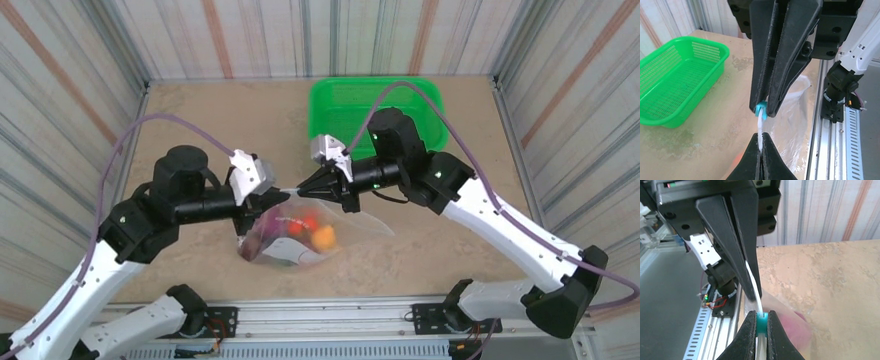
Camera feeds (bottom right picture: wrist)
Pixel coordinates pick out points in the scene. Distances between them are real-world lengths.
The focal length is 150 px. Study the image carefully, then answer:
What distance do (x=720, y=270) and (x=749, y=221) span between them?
1.058 feet

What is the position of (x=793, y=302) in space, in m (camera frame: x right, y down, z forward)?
(0.108, 0.107, 0.470)

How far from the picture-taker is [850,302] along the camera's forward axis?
0.447m

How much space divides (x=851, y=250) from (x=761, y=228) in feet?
1.924

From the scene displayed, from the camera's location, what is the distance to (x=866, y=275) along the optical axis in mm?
509

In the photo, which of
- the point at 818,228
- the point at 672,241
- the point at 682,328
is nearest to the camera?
the point at 682,328

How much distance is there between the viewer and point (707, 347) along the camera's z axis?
404mm

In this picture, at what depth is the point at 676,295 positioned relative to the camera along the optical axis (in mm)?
545

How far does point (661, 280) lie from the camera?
0.609 meters

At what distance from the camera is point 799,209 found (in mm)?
628

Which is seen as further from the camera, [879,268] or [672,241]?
[672,241]

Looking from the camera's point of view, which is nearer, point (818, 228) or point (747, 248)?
point (747, 248)

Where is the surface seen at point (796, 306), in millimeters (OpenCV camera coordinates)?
(117, 117, 459)

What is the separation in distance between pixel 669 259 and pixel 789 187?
628 mm

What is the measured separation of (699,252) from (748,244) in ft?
1.068

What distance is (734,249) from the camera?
0.103m

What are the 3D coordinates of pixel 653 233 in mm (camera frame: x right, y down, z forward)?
(-558, -191, 775)

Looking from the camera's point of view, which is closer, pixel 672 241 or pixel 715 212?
pixel 715 212

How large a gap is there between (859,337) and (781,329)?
0.424 meters

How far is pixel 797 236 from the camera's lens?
2.360ft

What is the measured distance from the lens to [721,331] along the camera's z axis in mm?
432

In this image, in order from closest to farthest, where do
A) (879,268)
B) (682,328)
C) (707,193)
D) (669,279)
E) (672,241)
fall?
1. (707,193)
2. (682,328)
3. (879,268)
4. (669,279)
5. (672,241)

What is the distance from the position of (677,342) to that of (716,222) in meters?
0.455
